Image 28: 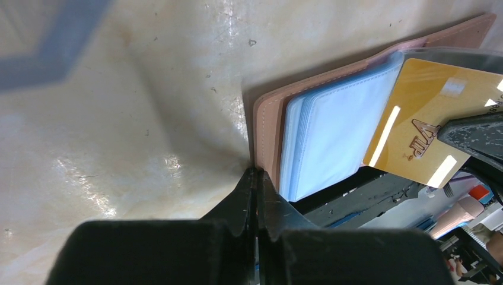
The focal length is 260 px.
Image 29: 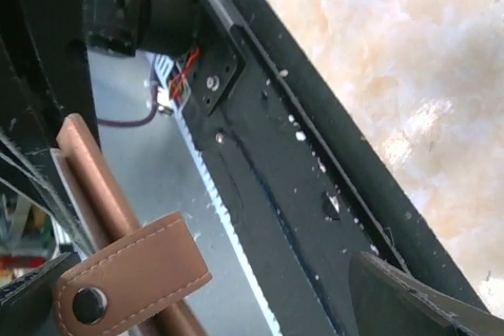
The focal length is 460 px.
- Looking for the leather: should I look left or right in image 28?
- right
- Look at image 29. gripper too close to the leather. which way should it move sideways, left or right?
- right
